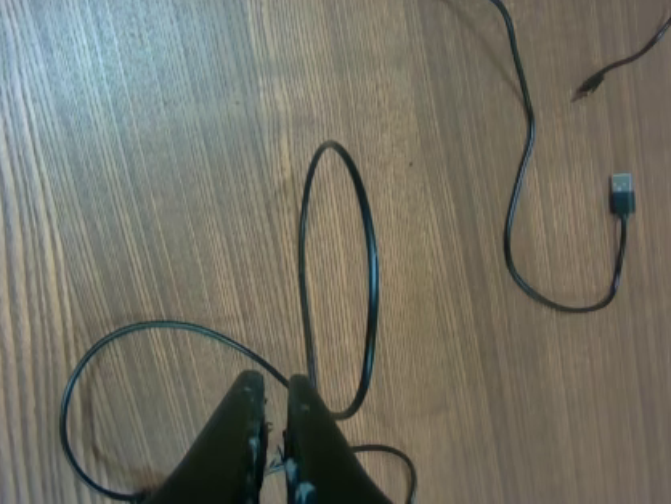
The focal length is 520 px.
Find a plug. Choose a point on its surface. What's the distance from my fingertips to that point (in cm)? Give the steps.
Where the fingertips would meet: pixel (274, 400), depth ≈ 9.5 cm
Plug: pixel (623, 196), depth ≈ 37.5 cm
Forward = object depth - fingertip depth = 37.5 - 9.5 = 28.0 cm
Right of the fingertips ≈ 25.1 cm
Down from the fingertips ≈ -4.8 cm
Distance = √(forward² + right² + down²) = √(28.0² + 25.1² + (-4.8)²) = 37.9 cm
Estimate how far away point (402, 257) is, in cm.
33.4
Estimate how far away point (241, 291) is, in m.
0.30
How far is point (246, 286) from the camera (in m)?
0.30
